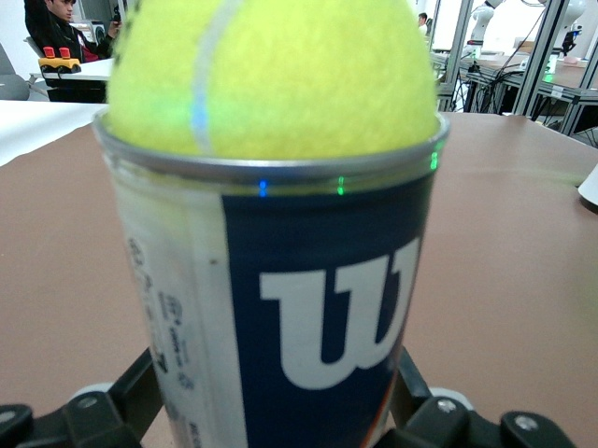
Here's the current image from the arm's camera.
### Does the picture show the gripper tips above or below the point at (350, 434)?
above

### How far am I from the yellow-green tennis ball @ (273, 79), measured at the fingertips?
134 mm

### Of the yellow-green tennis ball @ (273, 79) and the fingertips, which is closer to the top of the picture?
the yellow-green tennis ball @ (273, 79)

